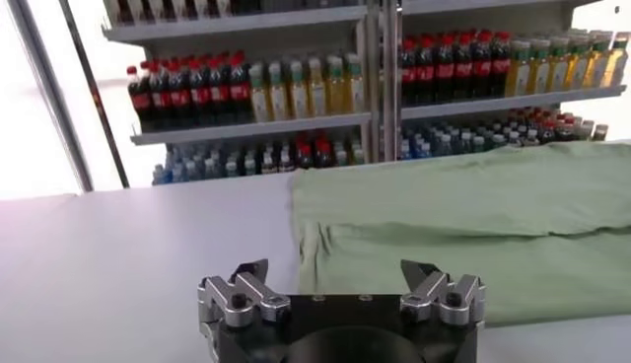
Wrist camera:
(1) How far would I have to move to get from the surface at column 383, row 229 to the surface at column 412, row 149 in a straight line? Use centimeters. Roughly is fine. Write numbers in words.
Solution: One hundred four centimetres
(2) Does the surface at column 412, row 149 or the surface at column 176, row 235 sit farther from the camera?
Solution: The surface at column 412, row 149
(3) How far does the camera sit from the surface at column 405, row 105? Use centimeters. Roughly is fine. Write numbers in words.
Solution: One hundred twenty-one centimetres
(4) If I drew a straight line from the surface at column 176, row 235 to the surface at column 383, row 180, how long would it be? Use centimeters. Roughly is fine. Write numbers in words.
Solution: Twenty-eight centimetres
(5) quick check: the surface at column 383, row 229 or the surface at column 409, row 175 closer to cam?
Solution: The surface at column 383, row 229
(6) What's the z-distance of the surface at column 305, row 188 from the camera? Use centimeters. Roughly is fine. Write numbers in words.
Solution: Forty-six centimetres
